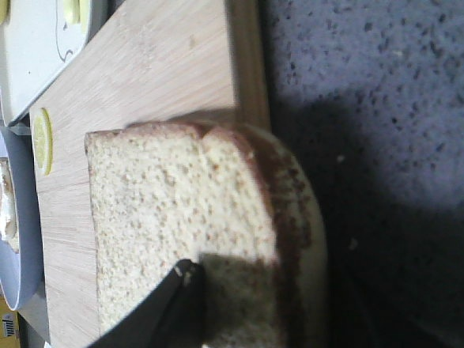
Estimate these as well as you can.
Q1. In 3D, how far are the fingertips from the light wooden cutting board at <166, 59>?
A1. 10.9 centimetres in a straight line.

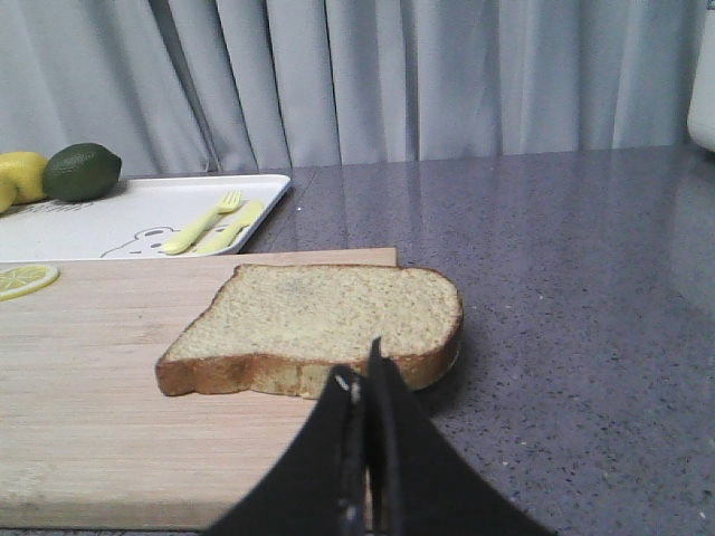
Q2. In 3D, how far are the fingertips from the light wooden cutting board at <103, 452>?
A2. 16.4 centimetres in a straight line.

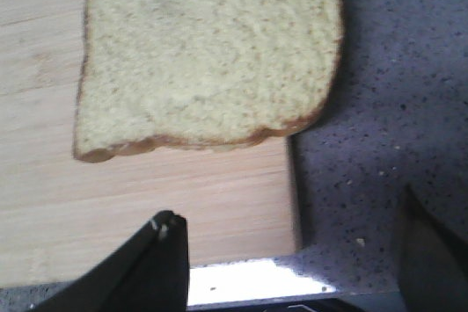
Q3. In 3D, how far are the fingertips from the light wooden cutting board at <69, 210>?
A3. 17.4 centimetres in a straight line.

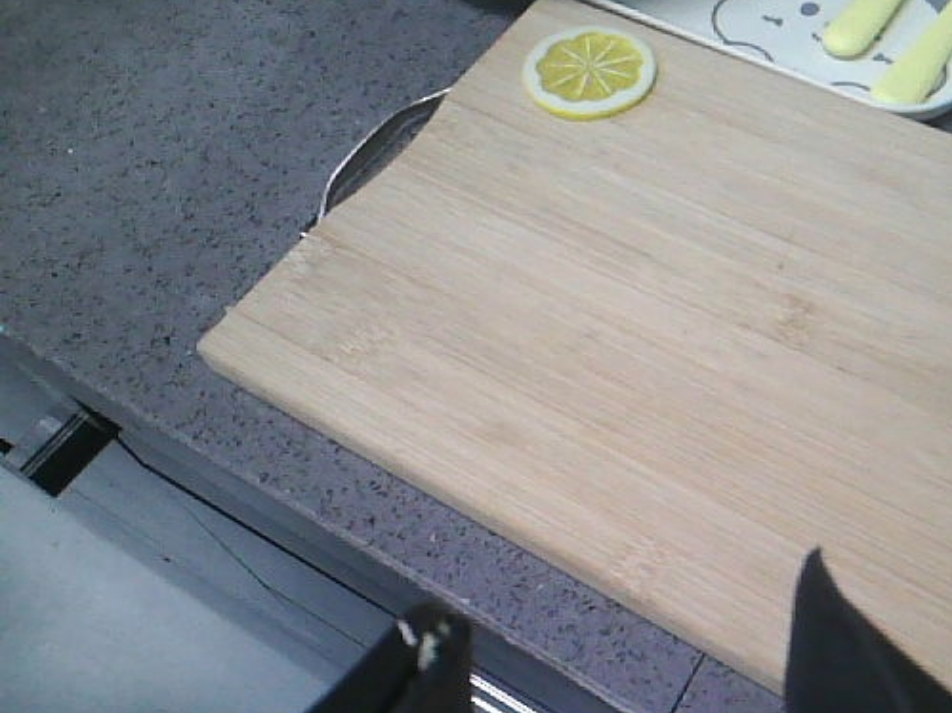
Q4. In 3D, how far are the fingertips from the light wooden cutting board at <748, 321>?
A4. 24.3 centimetres in a straight line.

